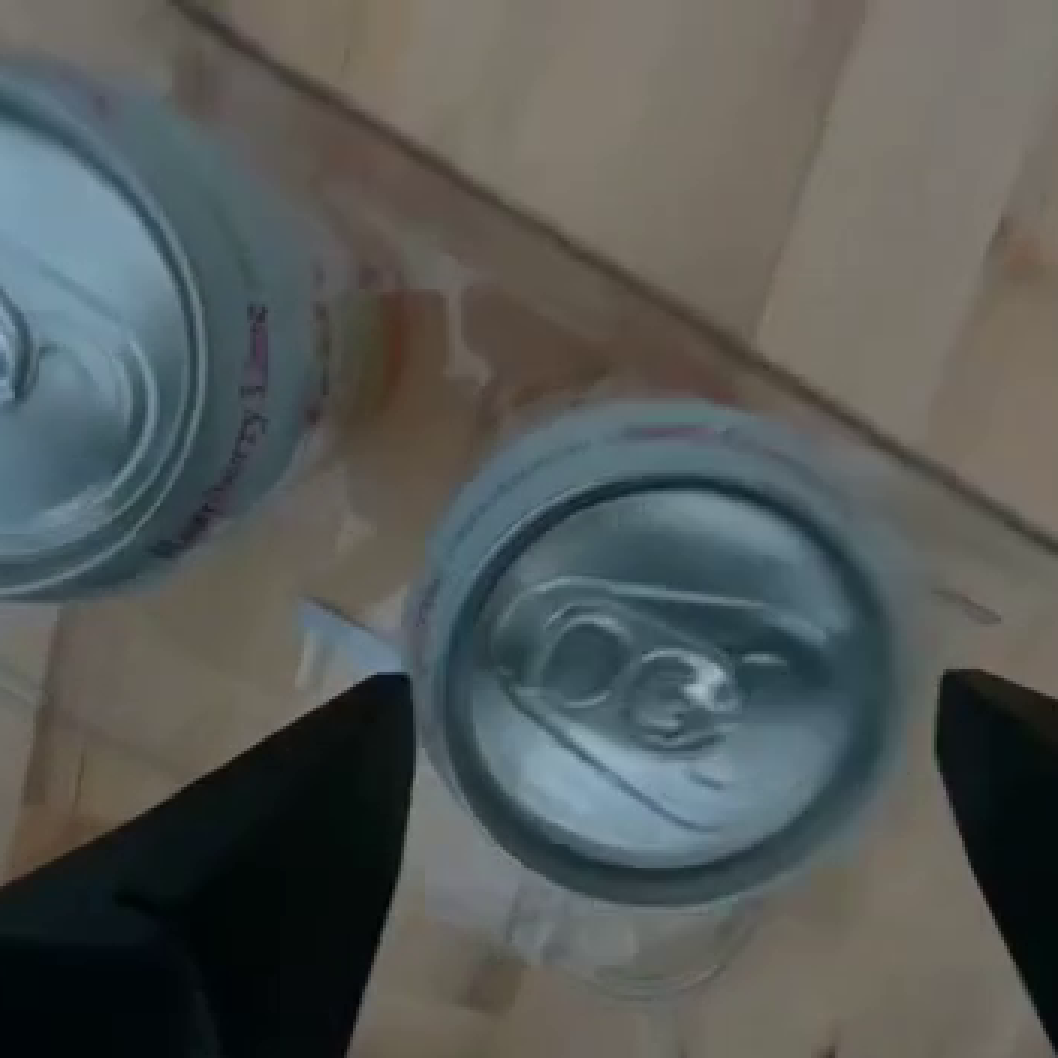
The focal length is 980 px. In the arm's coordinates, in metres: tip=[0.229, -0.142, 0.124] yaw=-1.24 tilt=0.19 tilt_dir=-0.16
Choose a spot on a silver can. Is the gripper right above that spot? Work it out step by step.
Silver can: pixel (658, 655)
Going straight down, the gripper lands at: (656, 700)
Offset right in the picture ~ 0.000 m
Offset up in the picture ~ 0.005 m
Picture right, in the arm's axes = (cos(yaw), sin(yaw)) = (cos(-1.24), sin(-1.24)) = (0.325, -0.946)
Picture up, in the arm's axes = (-sin(yaw), cos(yaw)) = (0.946, 0.325)
Move = offset right * picture right + offset up * picture up = 0.000 * (0.325, -0.946) + 0.005 * (0.946, 0.325) = (0.005, 0.002) m
New position = tip + move = (0.229, -0.142) + (0.005, 0.002) = (0.234, -0.140) m
Distance to move = sqrt(0.005**2 + 0.002**2) = 0.005 m
Lined up (within 0.02 m)? 0.005 < 0.02, so yes
